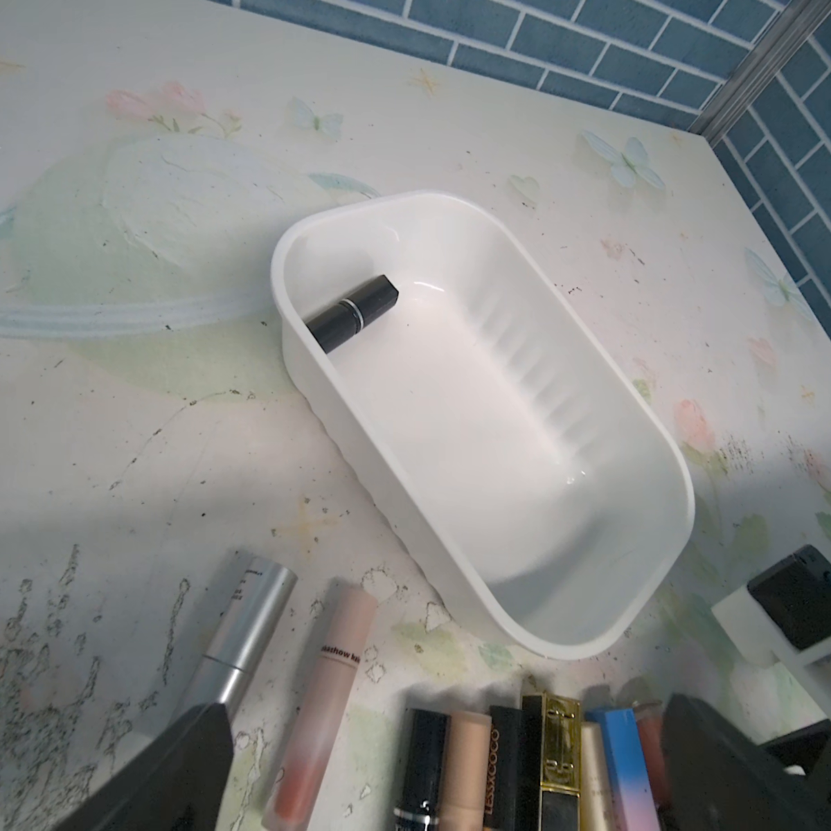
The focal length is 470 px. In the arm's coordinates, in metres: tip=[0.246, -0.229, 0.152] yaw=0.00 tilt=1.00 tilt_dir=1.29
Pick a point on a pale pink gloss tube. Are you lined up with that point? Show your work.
Pale pink gloss tube: at (318, 719)
Spot straight below the gripper: (322, 706)
Gap right in the picture ≈ -0.001 m
Gap up in the picture ≈ -0.004 m
Picture right, in the arm's axes = (cos(yaw), sin(yaw)) = (cos(0.00), sin(0.00)) = (1.000, 0.000)
Picture up, in the arm's axes = (-sin(yaw), cos(yaw)) = (0.000, 1.000)
Move = gap right × picture right + gap up × picture up = -0.001 × (1.000, 0.000) + (-0.004) × (0.000, 1.000) = (-0.001, -0.004) m
Target = tip + move = (0.246, -0.229) + (-0.001, -0.004) = (0.245, -0.233) m
Distance to move = √((-0.001)² + (-0.004)²) = 0.004 m
Lined up (within 0.02 m)? 0.004 < 0.02, so yes
